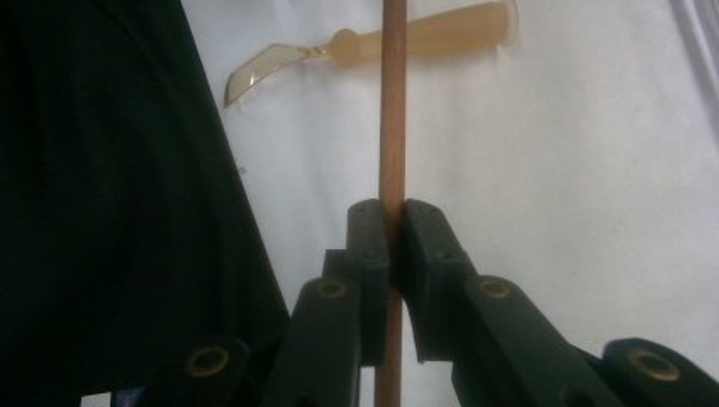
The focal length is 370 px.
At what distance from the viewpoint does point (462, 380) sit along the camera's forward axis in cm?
6.8

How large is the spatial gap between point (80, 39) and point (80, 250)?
4.22 inches

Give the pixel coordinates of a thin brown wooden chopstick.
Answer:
(390, 102)

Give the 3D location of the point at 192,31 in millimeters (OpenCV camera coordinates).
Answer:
(-73, -76, 161)

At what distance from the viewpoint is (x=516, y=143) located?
17.0 cm

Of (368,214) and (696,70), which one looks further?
(696,70)

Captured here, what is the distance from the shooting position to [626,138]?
0.174 meters

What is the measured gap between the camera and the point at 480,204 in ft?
0.553

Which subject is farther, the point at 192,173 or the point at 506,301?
the point at 192,173

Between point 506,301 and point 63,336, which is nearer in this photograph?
point 506,301

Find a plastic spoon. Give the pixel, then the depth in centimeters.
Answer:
[424, 38], 15.7 centimeters

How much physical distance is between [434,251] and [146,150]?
171mm

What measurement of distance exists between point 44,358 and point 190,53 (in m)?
0.156

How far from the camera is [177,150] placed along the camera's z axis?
180mm

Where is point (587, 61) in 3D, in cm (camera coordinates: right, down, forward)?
(10.8, -6.7, 17.4)

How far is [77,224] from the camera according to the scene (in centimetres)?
16.9

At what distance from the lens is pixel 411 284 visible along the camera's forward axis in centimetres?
8.3

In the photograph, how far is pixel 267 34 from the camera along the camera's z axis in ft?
0.535

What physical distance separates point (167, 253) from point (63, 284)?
0.148 feet
